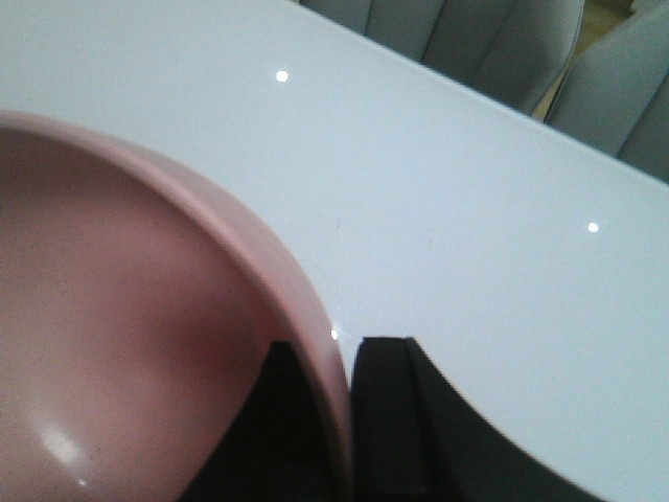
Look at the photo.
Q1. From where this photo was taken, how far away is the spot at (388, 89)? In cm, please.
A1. 63 cm, roughly.

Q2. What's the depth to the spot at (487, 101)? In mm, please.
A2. About 642 mm.

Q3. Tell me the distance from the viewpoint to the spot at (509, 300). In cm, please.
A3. That's 45 cm.

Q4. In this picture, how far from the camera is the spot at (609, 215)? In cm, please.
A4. Maybe 53 cm.

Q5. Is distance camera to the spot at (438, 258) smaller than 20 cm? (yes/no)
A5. no

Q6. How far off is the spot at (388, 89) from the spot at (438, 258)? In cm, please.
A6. 26 cm or so.

